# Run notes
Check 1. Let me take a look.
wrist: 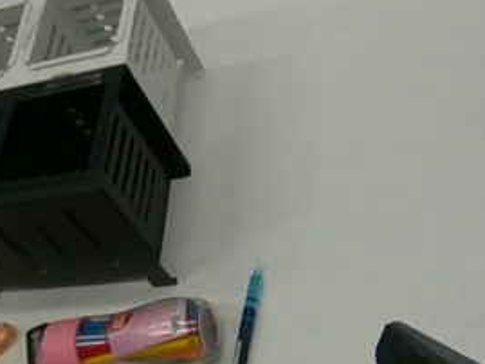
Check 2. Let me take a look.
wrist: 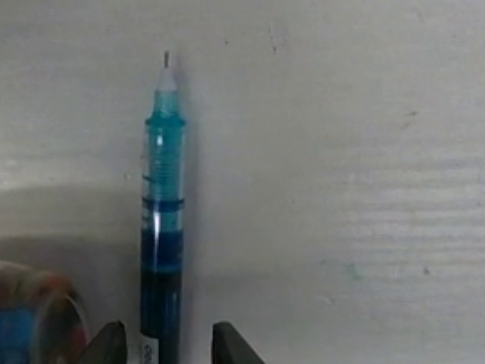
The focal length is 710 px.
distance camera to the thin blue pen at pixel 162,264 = 15.9 cm
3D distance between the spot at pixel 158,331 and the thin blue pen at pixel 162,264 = 1.7 cm
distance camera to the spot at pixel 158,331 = 16.4 cm
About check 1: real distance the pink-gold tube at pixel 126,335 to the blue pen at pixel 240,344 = 7.8 cm
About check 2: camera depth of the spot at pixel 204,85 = 15.6 cm
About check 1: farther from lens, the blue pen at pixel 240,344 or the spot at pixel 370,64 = the spot at pixel 370,64
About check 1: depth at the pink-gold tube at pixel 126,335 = 46.9 cm
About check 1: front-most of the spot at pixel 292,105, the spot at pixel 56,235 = the spot at pixel 56,235
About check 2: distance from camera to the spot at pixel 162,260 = 15.9 cm
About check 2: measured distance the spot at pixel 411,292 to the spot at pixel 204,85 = 6.8 cm
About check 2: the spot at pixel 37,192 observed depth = 16.3 cm
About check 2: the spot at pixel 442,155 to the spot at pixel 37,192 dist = 9.2 cm
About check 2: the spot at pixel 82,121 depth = 15.9 cm
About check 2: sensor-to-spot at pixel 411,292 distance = 16.8 cm
